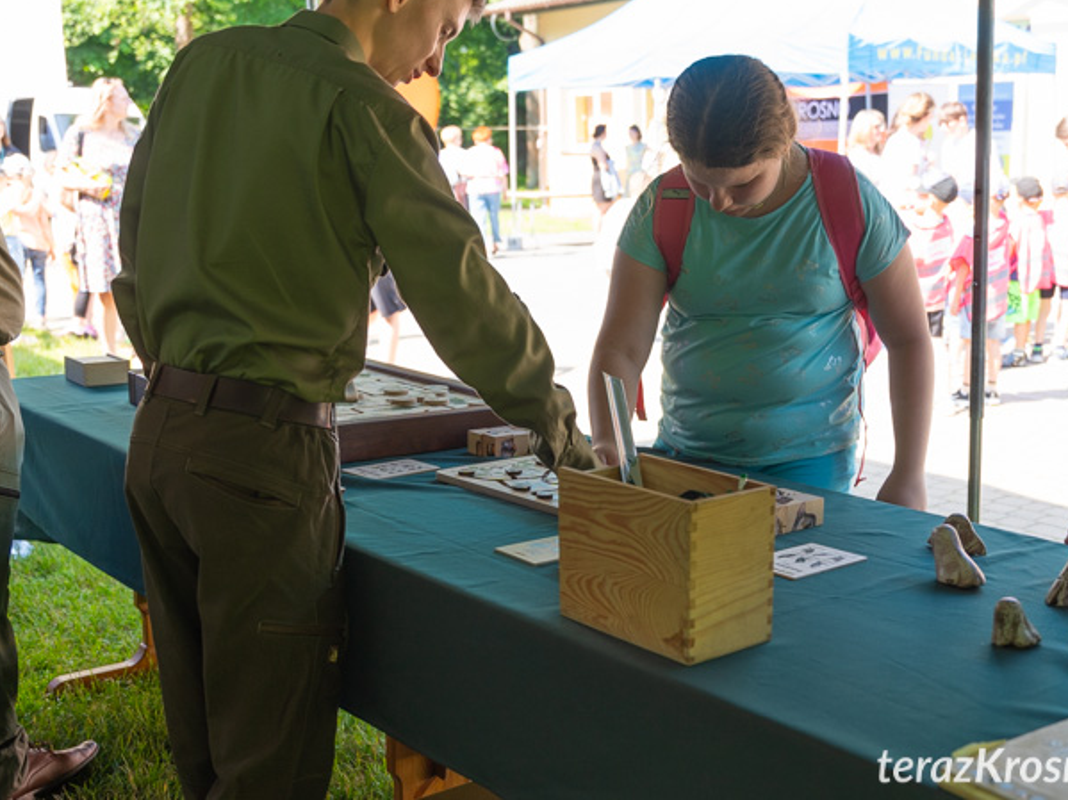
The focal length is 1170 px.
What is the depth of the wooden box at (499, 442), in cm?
213.1
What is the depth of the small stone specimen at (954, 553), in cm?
140.3
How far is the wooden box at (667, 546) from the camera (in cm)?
122.8
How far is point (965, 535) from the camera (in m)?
1.51
